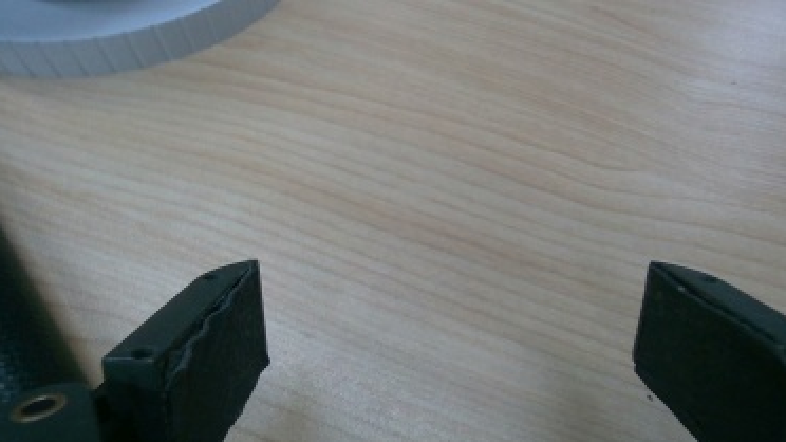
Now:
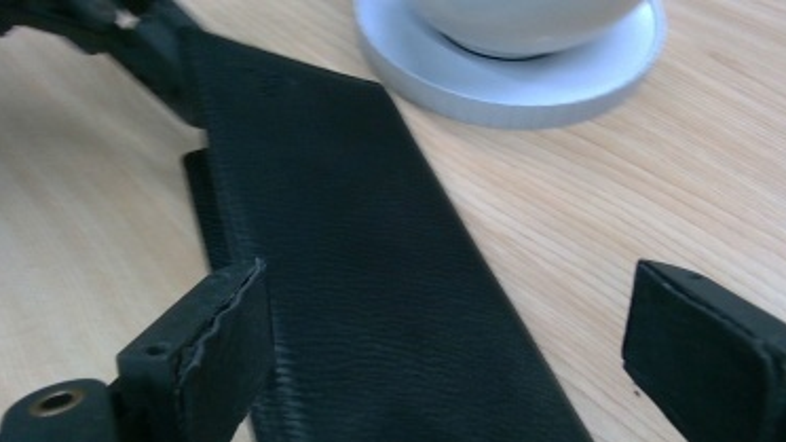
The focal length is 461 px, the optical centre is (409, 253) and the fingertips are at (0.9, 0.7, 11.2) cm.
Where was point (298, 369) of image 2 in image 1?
out of view
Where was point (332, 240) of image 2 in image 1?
out of view
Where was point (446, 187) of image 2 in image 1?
[8, 158]
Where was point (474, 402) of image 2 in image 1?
out of view
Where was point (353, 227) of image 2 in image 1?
out of view
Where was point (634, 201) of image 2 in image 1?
[272, 118]
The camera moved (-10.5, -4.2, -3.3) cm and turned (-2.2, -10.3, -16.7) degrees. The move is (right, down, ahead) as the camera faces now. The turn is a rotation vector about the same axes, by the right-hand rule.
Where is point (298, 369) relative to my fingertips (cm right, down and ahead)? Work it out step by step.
Same point in image 1: out of view, so can't triangulate
Depth by eye ≈ 10.5 cm
Right of the camera = (x − centre x) × depth / focal length = (298 − 409) × 10.5 / 461 = -2.5 cm
Down from the camera = (y − centre y) × depth / focal length = (369 − 253) × 10.5 / 461 = 2.6 cm
From the fingertips = (right, down, depth) − fingertips = (-2.5, 2.6, 10.5) − (0.9, 0.7, 11.2) = (-3.4, 1.9, -0.7) cm
Between the fingers? maybe
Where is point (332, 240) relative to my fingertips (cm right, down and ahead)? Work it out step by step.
Same point in image 1: out of view, so can't triangulate
Depth by eye ≈ 14.8 cm
Right of the camera = (x − centre x) × depth / focal length = (332 − 409) × 14.8 / 461 = -2.5 cm
Down from the camera = (y − centre y) × depth / focal length = (240 − 253) × 14.8 / 461 = -0.4 cm
From the fingertips = (right, down, depth) − fingertips = (-2.5, -0.4, 14.8) − (0.9, 0.7, 11.2) = (-3.4, -1.1, 3.6) cm
Between the fingers? no
